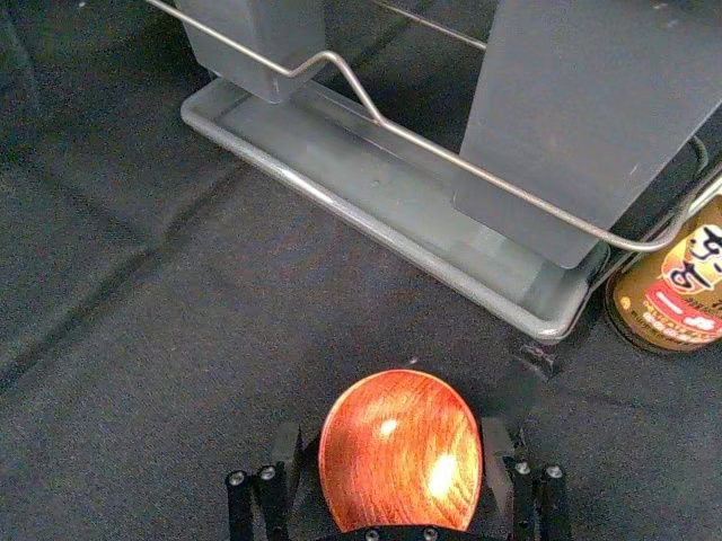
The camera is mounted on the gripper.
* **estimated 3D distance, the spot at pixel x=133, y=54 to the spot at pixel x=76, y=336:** 20.3 centimeters
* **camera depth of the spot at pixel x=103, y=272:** 22.2 centimeters
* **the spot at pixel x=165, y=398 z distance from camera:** 19.4 centimeters
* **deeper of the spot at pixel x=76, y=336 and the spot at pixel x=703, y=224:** the spot at pixel x=76, y=336
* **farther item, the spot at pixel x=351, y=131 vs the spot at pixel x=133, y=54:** the spot at pixel x=133, y=54
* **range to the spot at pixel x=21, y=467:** 18.2 centimeters
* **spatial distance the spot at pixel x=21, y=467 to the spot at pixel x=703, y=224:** 27.2 centimeters
